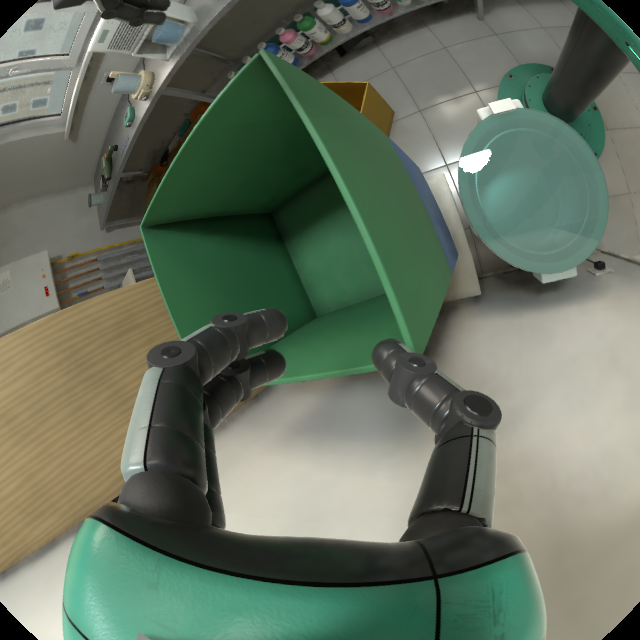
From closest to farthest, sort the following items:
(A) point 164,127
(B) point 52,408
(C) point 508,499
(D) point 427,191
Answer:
(C) point 508,499 < (B) point 52,408 < (D) point 427,191 < (A) point 164,127

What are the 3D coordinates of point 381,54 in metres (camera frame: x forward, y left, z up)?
(0.781, -0.315, 1.359)

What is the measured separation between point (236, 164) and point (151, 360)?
1.163 ft

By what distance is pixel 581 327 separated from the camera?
316mm

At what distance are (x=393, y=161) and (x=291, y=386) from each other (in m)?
0.539

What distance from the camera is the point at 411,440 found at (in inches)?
11.83

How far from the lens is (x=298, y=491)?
27.6 centimetres

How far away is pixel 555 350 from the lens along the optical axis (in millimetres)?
311

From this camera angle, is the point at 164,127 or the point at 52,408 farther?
the point at 164,127

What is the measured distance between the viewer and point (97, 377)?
0.329 metres

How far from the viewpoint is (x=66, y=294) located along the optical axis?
4.140 feet

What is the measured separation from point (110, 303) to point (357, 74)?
147.9 centimetres

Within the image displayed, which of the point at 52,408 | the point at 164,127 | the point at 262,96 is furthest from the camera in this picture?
the point at 164,127

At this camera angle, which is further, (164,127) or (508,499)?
(164,127)

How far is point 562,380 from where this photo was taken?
24.6cm

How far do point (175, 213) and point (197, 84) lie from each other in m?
1.651

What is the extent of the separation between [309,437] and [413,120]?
1.307 meters

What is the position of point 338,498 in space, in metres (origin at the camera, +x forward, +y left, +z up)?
(0.247, -0.021, -0.206)

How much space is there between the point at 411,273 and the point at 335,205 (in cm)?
36.2

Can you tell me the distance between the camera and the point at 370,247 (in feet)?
0.521

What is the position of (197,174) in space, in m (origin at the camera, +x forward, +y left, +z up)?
(0.292, 0.172, 0.204)

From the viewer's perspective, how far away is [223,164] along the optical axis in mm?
300
